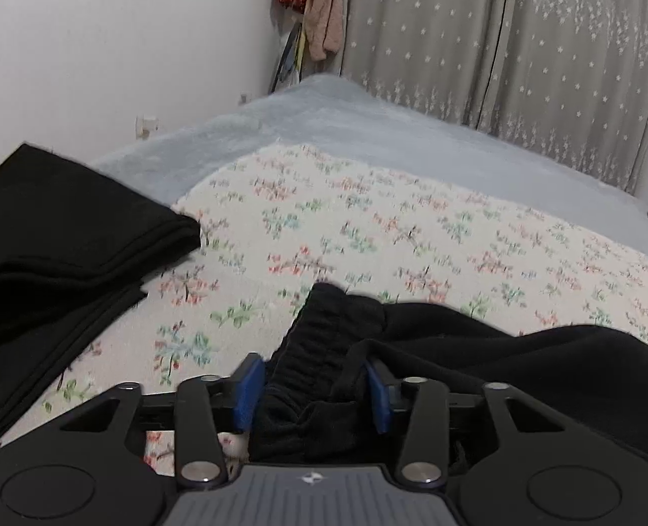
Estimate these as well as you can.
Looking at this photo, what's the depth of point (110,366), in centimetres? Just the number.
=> 18.9
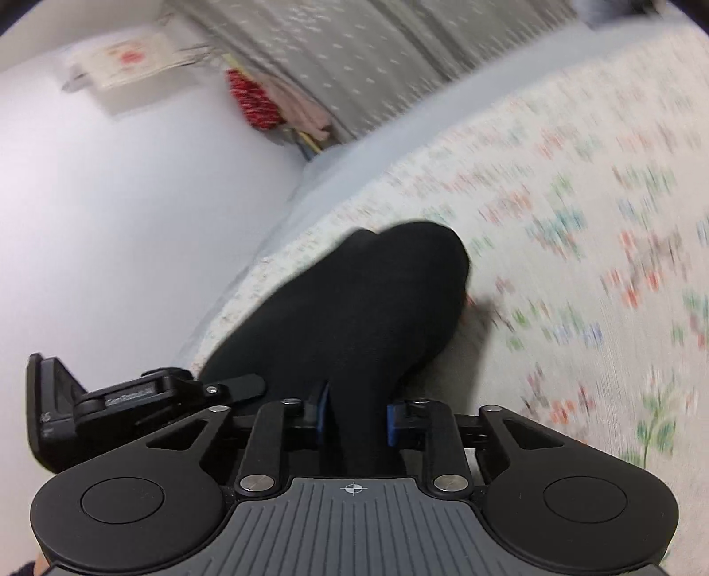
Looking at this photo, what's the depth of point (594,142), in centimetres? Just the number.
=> 25.3
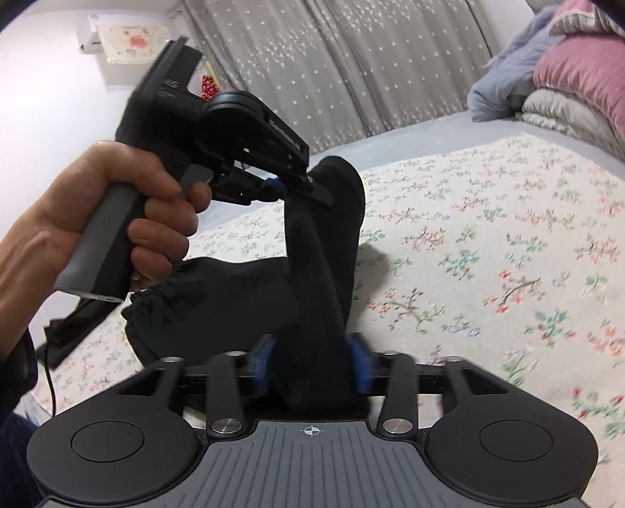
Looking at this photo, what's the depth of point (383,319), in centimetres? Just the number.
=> 25.6
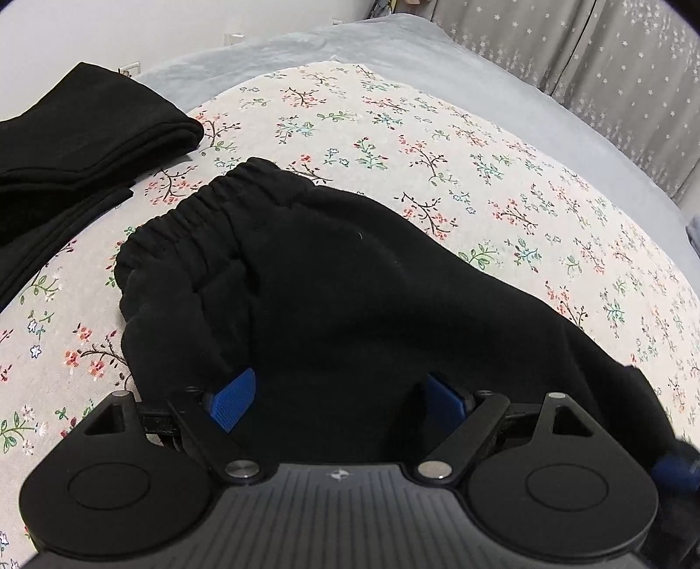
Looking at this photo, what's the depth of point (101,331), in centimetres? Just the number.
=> 14.5
